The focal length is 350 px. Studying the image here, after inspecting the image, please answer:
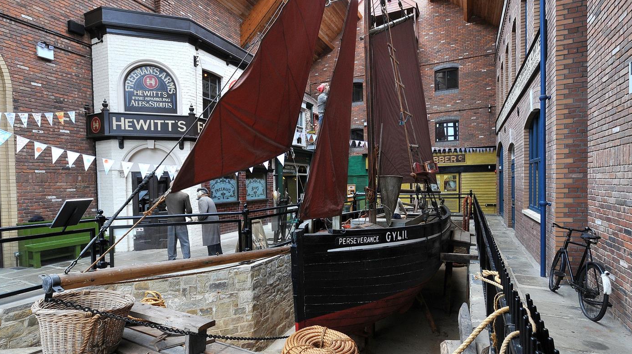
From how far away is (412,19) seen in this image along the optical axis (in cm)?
1080

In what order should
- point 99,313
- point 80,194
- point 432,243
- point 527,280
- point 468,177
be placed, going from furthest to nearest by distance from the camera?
point 468,177, point 80,194, point 432,243, point 527,280, point 99,313

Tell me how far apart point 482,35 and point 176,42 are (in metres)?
17.0

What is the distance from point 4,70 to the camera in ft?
23.7

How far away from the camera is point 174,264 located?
11.3 feet

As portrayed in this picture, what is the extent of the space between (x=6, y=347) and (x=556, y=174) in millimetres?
7656

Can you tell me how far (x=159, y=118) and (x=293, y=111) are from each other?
5.81 m

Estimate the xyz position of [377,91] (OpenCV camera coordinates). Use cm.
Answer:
(138, -191, 811)

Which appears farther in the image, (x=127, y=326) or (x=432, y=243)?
(x=432, y=243)

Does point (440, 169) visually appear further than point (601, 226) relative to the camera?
Yes

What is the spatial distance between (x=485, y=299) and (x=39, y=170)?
903 centimetres

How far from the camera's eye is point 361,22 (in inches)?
1048

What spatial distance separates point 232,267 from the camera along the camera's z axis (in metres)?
6.34

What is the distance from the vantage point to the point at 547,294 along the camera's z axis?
5.00 m

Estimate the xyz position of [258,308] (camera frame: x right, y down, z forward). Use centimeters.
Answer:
(-110, 250, 660)

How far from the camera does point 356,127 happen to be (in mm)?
22600

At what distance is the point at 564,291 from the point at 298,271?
150 inches

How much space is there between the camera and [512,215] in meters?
12.1

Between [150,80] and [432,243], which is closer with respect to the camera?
[432,243]

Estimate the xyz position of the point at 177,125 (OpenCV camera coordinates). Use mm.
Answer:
(-3669, -1361, 9290)

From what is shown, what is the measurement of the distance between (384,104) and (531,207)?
13.6 feet

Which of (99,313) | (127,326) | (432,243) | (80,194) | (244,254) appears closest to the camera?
(99,313)

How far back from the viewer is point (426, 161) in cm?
1034
